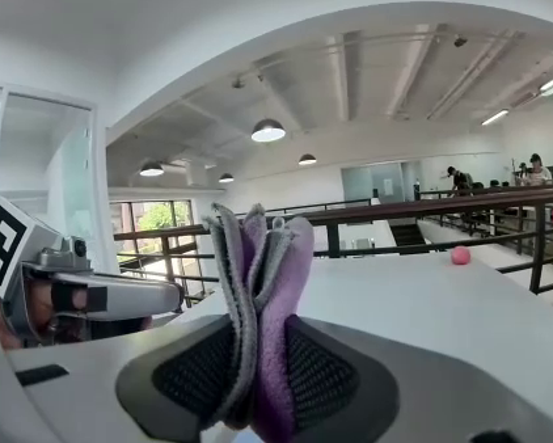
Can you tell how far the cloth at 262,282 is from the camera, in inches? roughly 3.9 in
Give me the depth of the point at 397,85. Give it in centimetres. roughly 397.2 cm
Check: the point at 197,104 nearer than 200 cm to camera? no
